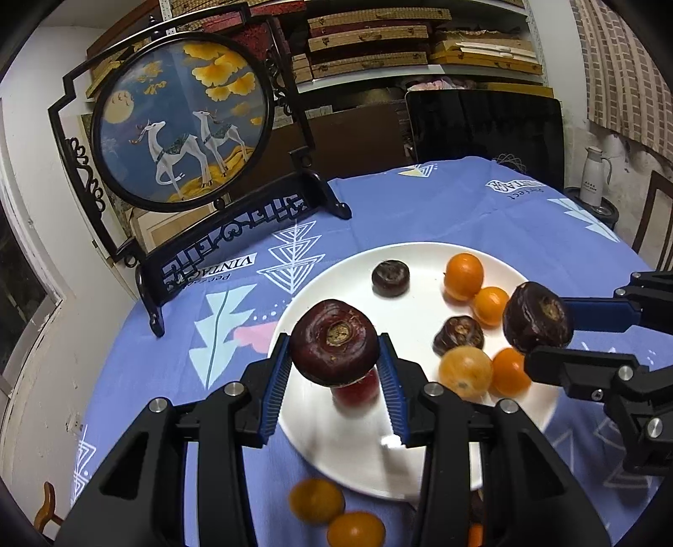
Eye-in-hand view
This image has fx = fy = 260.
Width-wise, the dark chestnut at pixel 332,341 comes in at 3.9cm.
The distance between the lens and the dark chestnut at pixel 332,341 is 11.0cm.
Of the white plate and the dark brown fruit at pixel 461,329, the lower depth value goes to the white plate.
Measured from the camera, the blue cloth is 38.8cm away.
